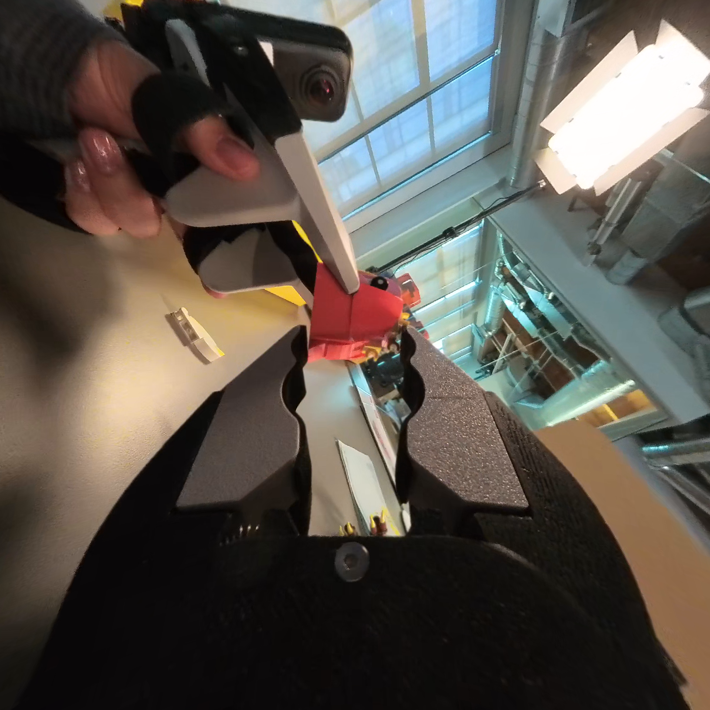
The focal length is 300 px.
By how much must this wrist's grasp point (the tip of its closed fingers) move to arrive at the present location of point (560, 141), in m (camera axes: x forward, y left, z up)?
(0.785, -0.646, 0.658)

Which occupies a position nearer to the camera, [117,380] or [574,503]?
[574,503]

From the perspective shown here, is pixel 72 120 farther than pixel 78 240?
No

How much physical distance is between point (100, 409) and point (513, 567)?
0.15 metres

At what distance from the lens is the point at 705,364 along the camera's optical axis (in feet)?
7.11

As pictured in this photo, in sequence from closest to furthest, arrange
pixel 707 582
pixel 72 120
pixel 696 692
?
pixel 72 120, pixel 696 692, pixel 707 582

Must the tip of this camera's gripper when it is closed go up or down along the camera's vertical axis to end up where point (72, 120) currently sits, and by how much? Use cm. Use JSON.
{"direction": "up", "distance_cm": 8.7}

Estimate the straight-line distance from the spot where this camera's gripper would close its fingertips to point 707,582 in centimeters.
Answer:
61.6

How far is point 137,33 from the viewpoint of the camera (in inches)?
5.68

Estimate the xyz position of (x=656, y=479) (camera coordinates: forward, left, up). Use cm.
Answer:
(310.4, -314.7, -130.1)

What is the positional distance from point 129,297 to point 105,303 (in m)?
0.02

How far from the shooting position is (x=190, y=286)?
226mm

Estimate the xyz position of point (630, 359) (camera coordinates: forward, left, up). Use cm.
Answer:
(247.1, -228.7, -4.1)

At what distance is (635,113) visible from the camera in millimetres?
798

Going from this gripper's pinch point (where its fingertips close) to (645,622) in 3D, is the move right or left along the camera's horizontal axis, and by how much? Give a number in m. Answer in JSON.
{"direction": "right", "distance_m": 0.045}

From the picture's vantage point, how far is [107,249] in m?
0.17

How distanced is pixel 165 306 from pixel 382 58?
131.17 inches

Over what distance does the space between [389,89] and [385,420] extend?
3148 millimetres

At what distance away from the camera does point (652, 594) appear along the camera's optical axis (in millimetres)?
396

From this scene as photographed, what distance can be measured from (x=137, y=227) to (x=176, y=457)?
5.07 inches

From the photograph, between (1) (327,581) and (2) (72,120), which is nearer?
(1) (327,581)

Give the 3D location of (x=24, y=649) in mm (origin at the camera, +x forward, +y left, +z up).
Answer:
(76, 85, -75)

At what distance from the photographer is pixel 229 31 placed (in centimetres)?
11.6

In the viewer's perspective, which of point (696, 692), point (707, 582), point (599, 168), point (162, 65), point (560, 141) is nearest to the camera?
point (162, 65)

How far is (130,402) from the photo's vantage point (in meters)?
0.14

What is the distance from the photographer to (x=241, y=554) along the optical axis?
0.168 ft

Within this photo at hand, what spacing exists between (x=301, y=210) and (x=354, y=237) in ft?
12.66
